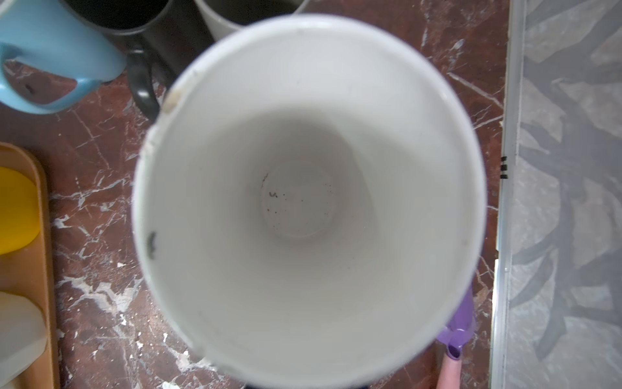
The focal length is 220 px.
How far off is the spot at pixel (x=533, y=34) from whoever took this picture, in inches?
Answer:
12.1 in
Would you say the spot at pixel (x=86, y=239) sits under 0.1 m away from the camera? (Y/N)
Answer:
N
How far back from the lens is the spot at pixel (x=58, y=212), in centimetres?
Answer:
22.9 cm
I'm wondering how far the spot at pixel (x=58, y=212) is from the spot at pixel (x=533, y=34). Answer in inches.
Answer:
24.7 in
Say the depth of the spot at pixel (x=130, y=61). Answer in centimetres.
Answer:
15.6 cm
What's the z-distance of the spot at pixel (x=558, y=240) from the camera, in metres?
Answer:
0.279 m
